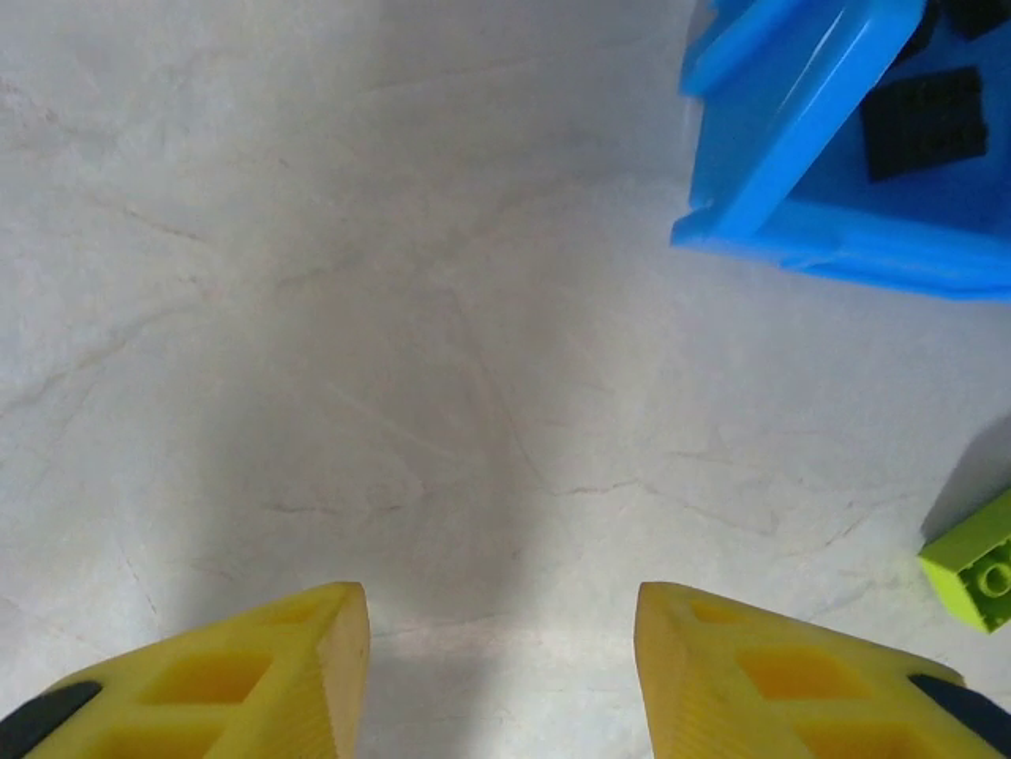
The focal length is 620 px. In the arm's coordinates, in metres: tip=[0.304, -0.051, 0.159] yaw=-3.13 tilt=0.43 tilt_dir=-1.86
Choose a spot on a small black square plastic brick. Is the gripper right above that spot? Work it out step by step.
Small black square plastic brick: at (924, 122)
Going straight down, the gripper lands at: (447, 459)
Error right in the image ≈ 0.170 m
Error up in the image ≈ 0.121 m
Image right, in the arm's axes = (cos(yaw), sin(yaw)) = (cos(-3.13), sin(-3.13)) = (-1.000, -0.012)
Image up, in the arm's axes = (-sin(yaw), cos(yaw)) = (0.012, -1.000)
Move = error right · image right + error up · image up = 0.170 · (-1.000, -0.012) + 0.121 · (0.012, -1.000) = (-0.169, -0.123) m
Target = tip + move = (0.304, -0.051) + (-0.169, -0.123) = (0.135, -0.174) m
Length of the move = √((-0.169)² + (-0.123)²) = 0.209 m
Lined up (within 0.02 m)? 0.209 ≥ 0.02, so no
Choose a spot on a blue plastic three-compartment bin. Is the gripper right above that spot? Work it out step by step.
Blue plastic three-compartment bin: at (781, 71)
Going straight down, the gripper lands at: (447, 459)
Error right in the image ≈ 0.082 m
Error up in the image ≈ 0.111 m
Image right, in the arm's axes = (cos(yaw), sin(yaw)) = (cos(-3.13), sin(-3.13)) = (-1.000, -0.012)
Image up, in the arm's axes = (-sin(yaw), cos(yaw)) = (0.012, -1.000)
Move = error right · image right + error up · image up = 0.082 · (-1.000, -0.012) + 0.111 · (0.012, -1.000) = (-0.081, -0.112) m
Target = tip + move = (0.304, -0.051) + (-0.081, -0.112) = (0.223, -0.163) m
Length of the move = √((-0.081)² + (-0.112)²) = 0.138 m
Lined up (within 0.02 m)? 0.138 ≥ 0.02, so no
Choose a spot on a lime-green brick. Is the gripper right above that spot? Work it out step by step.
Lime-green brick: at (967, 565)
Going straight down, the gripper lands at: (447, 459)
Error right in the image ≈ 0.199 m
Error up in the image ≈ -0.043 m
Image right, in the arm's axes = (cos(yaw), sin(yaw)) = (cos(-3.13), sin(-3.13)) = (-1.000, -0.012)
Image up, in the arm's axes = (-sin(yaw), cos(yaw)) = (0.012, -1.000)
Move = error right · image right + error up · image up = 0.199 · (-1.000, -0.012) + (-0.043) · (0.012, -1.000) = (-0.200, 0.041) m
Target = tip + move = (0.304, -0.051) + (-0.200, 0.041) = (0.104, -0.010) m
Length of the move = √((-0.200)² + 0.041²) = 0.204 m
Lined up (within 0.02 m)? 0.204 ≥ 0.02, so no
